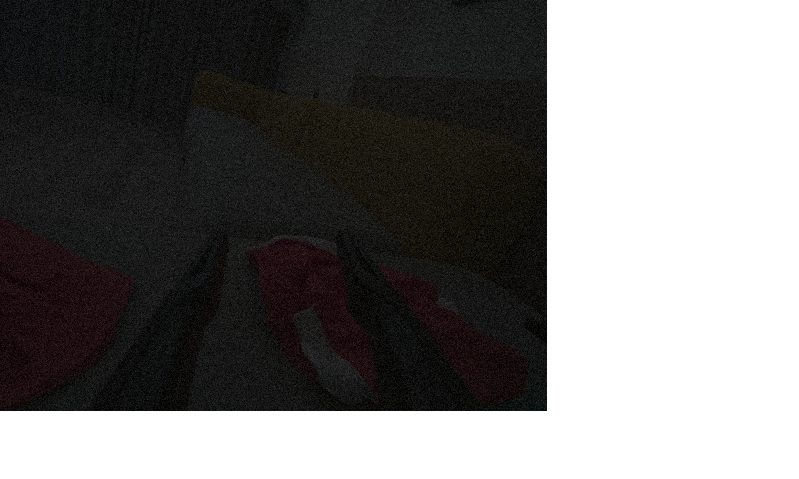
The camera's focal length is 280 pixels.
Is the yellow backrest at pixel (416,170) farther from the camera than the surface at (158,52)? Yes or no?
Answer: No
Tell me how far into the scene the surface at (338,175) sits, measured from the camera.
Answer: Roughly 47.6 inches from the viewpoint.
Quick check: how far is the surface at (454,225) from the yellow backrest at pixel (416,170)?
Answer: About 7.8 inches.
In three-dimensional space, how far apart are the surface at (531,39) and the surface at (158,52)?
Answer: 127.1 inches or so.
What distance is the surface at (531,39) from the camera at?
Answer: Approximately 44.1 inches.
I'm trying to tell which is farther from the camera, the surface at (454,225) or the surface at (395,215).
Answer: Farther: the surface at (395,215)
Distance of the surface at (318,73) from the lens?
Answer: Roughly 93.2 inches.
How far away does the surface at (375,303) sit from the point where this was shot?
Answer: It's 2.9 inches away.
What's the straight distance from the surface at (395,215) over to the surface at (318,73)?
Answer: They're about 74.5 inches apart.
